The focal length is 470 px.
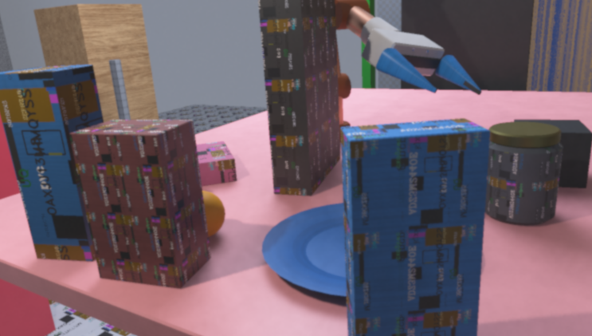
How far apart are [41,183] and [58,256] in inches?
3.55

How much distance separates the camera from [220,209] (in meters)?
0.559

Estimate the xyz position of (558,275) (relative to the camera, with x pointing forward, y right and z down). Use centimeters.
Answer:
(44.4, 25.0, 10.2)

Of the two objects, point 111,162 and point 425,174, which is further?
point 111,162

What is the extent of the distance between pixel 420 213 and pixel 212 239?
325 millimetres

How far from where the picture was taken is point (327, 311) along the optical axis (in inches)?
16.20

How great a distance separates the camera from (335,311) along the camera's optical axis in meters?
0.411

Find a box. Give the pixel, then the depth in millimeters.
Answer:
[300, 86], 640 millimeters

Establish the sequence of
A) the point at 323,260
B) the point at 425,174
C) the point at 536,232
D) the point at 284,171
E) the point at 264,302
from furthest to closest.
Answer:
the point at 284,171 > the point at 536,232 > the point at 323,260 > the point at 264,302 > the point at 425,174

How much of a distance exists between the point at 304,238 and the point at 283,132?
187 millimetres

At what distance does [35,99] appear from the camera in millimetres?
480

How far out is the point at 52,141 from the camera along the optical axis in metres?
0.491

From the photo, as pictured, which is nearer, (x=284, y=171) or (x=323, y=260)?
(x=323, y=260)

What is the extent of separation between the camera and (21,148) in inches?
19.80

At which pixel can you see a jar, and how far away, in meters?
(523, 172), 0.527 meters

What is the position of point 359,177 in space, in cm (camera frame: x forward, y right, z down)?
(29.5, 4.0, 0.6)

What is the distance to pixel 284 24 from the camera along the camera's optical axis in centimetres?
62.1

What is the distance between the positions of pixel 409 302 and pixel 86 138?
325mm

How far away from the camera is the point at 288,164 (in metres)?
0.681
